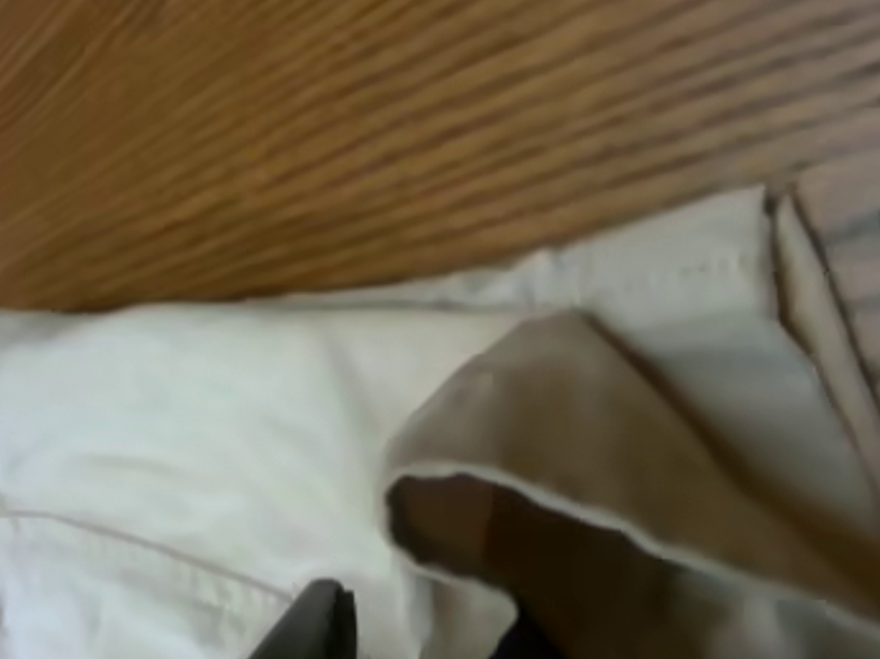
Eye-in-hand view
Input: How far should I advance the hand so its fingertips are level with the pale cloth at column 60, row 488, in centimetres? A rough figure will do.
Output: Roughly 10 centimetres.
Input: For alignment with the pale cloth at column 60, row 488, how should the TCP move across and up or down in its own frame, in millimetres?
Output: Shift 87 millimetres left and 53 millimetres down.
